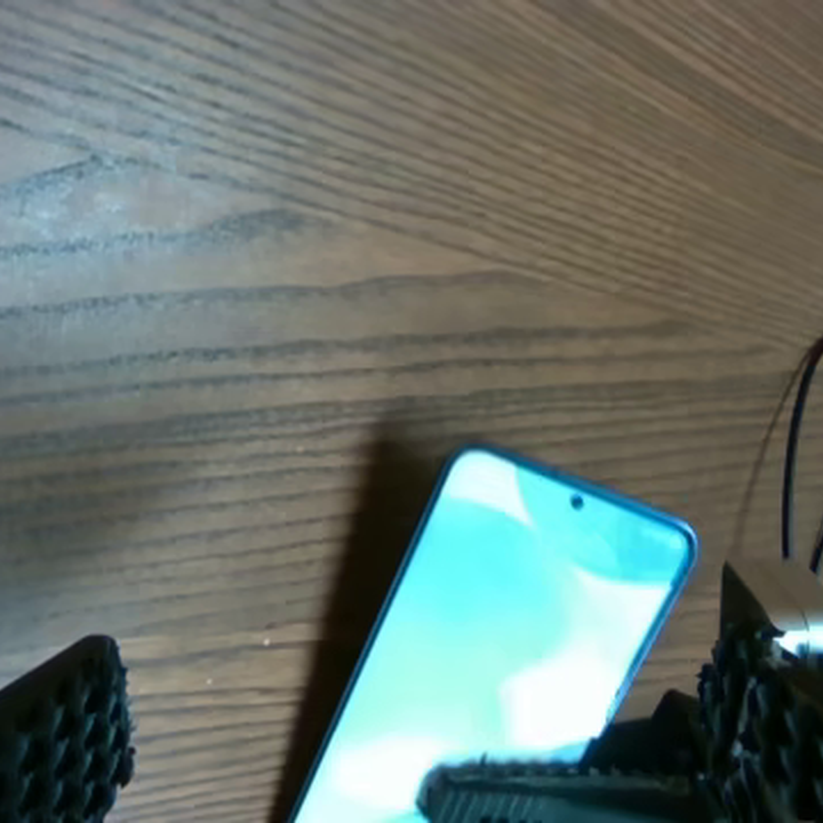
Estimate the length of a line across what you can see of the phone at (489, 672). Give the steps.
Actual span ≈ 7.5 cm
Edge pixels: (378, 622), (606, 724)
Span in pixels = √((606 - 378)² + (724 - 622)²) = 250 px
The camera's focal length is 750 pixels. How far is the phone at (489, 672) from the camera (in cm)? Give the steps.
Distance = focal length · actual span / span in pixels = 750 · 7.5 / 250 = 22.5 cm
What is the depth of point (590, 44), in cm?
25.0
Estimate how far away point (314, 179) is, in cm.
20.1
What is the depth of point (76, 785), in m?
0.083
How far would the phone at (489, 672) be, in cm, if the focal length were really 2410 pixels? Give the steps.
Distance = focal length · actual span / span in pixels = 2410 · 7.5 / 250 = 72.3 cm
